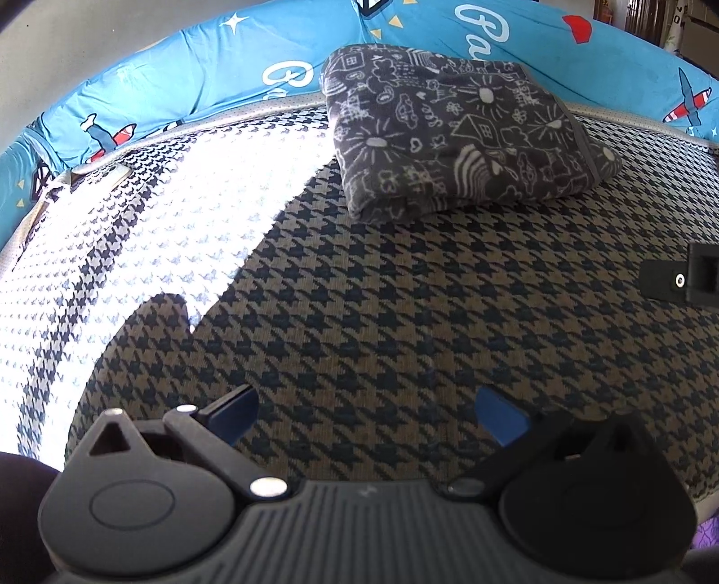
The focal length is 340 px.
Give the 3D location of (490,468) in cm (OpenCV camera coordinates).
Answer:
(2.7, 3.5, 6.5)

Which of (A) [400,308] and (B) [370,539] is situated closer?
(B) [370,539]

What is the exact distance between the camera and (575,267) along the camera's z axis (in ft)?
0.770

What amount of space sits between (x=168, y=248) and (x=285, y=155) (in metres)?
0.162

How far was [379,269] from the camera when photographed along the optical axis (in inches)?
9.77

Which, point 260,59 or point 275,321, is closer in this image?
point 275,321

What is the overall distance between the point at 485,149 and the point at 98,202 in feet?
1.643

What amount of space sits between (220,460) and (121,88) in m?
0.644

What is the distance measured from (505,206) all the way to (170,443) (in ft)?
0.977

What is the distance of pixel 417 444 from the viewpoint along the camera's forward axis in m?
0.175

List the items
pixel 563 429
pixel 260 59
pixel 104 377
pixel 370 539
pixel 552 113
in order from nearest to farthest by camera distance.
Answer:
pixel 370 539
pixel 563 429
pixel 104 377
pixel 552 113
pixel 260 59

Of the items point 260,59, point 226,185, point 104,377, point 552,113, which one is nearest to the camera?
point 104,377

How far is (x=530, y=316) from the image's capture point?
8.42 inches

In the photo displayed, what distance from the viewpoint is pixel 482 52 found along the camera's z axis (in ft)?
1.178

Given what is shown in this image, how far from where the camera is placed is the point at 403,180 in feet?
0.741

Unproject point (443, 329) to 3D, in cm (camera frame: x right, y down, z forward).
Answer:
(4.9, 1.2, 21.4)

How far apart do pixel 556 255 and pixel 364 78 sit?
229mm

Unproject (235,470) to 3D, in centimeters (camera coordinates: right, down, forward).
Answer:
(-2.9, 3.6, 6.4)

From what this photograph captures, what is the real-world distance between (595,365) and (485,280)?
0.102m

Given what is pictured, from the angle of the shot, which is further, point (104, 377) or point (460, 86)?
point (460, 86)

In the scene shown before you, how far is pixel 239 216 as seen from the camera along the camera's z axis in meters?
0.295

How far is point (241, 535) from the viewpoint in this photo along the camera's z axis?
45mm

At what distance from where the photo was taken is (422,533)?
0.155ft
